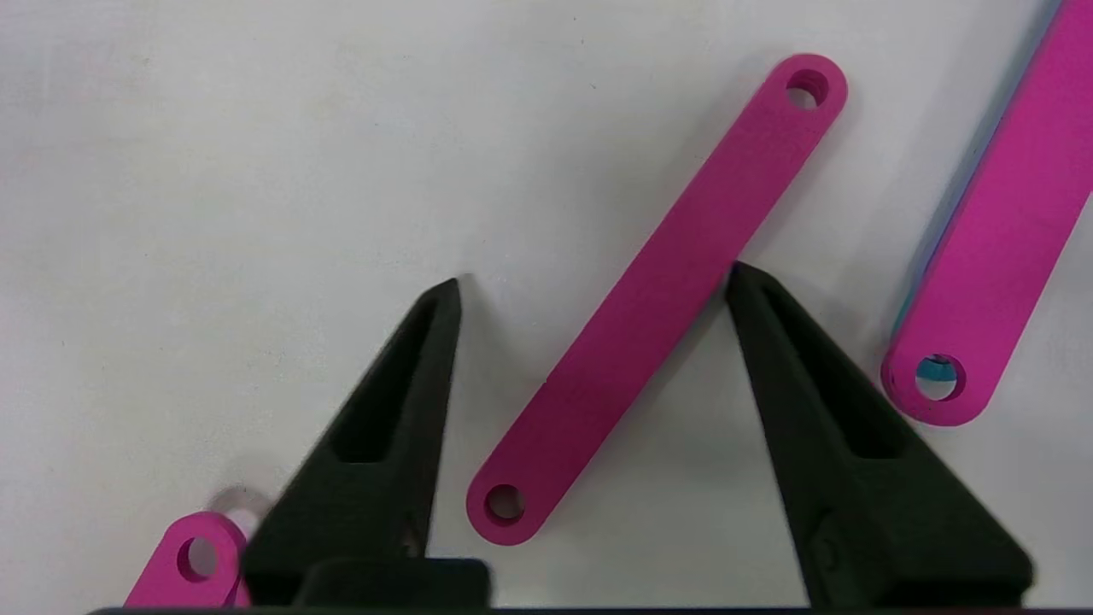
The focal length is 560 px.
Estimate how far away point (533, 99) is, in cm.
13.4
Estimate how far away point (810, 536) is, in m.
0.091
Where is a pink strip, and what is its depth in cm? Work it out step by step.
Location: (662, 291)
Endpoints: (483, 535), (831, 61)
Span in the image = √((831 − 483)² + (535 − 61)²) = 588 px
Real span ≈ 12.7 cm
Distance = focal length × real span / span in the image = 560 × 12.7 / 588 = 12.1 cm
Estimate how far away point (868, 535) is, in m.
0.075
